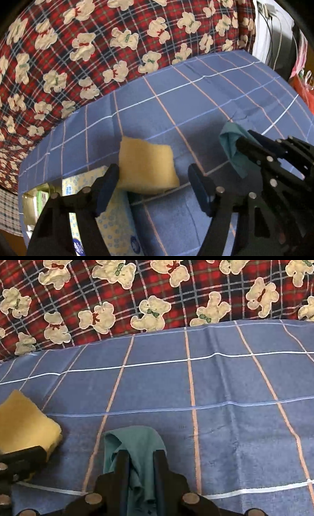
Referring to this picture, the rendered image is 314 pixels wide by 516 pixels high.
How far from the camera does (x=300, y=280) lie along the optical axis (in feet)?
0.927

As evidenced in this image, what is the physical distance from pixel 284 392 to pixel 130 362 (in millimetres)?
200

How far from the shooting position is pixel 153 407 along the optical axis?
21.4 cm

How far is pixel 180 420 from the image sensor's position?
0.194 m

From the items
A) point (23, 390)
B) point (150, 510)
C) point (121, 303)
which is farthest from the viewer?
point (121, 303)

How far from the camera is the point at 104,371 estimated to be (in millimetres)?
289

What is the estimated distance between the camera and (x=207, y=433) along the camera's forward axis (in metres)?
0.176

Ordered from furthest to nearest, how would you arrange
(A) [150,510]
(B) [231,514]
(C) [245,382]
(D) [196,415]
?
(C) [245,382], (D) [196,415], (A) [150,510], (B) [231,514]

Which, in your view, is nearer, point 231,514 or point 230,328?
point 231,514

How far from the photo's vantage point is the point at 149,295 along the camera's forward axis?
33.7 centimetres

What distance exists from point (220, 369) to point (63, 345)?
0.313 metres

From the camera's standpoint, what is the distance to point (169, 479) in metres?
0.091

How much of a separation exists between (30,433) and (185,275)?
12.18 inches

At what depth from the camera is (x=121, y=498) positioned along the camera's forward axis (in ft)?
0.252

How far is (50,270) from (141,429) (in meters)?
0.321

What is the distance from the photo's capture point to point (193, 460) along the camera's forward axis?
158 mm

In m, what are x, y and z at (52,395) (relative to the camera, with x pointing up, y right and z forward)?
(-0.009, -0.138, 0.262)

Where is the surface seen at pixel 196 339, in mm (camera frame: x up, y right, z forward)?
(71, 59, 314)

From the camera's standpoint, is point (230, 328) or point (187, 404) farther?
point (230, 328)

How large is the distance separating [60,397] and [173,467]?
0.574ft

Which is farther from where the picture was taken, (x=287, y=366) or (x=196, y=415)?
(x=287, y=366)

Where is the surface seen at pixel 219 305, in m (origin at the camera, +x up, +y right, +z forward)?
(0.139, 0.107, 0.339)

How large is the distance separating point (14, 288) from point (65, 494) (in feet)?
1.180
